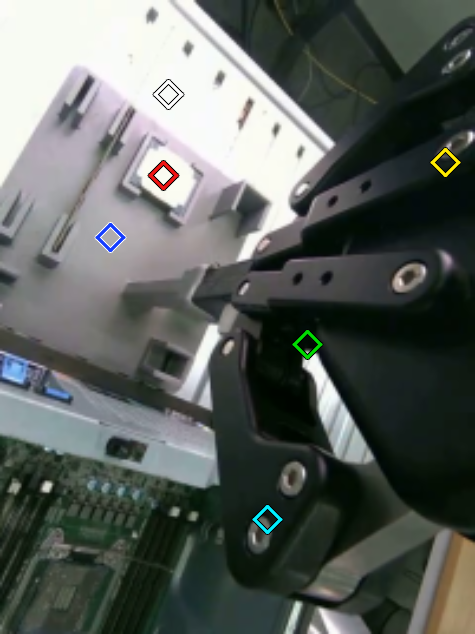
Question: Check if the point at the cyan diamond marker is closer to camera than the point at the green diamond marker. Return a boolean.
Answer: True

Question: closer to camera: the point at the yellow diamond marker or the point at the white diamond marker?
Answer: The point at the yellow diamond marker.

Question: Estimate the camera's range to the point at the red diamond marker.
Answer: 34.5 cm.

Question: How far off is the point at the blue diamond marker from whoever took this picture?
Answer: 33.7 cm.

